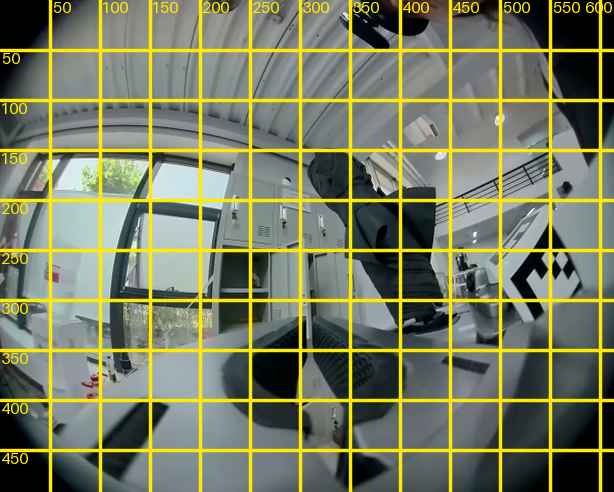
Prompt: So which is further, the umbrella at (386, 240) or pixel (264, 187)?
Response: pixel (264, 187)

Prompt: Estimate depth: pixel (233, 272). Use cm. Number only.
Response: 99.9

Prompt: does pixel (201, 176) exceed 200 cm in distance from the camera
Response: No

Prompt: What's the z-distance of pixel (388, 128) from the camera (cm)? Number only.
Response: 122.2

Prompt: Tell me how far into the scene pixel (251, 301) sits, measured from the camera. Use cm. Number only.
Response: 102.2

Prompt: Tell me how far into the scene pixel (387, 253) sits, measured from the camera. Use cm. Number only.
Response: 12.5

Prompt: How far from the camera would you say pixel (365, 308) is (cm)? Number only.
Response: 100.5

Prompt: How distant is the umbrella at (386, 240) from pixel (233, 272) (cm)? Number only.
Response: 108.0

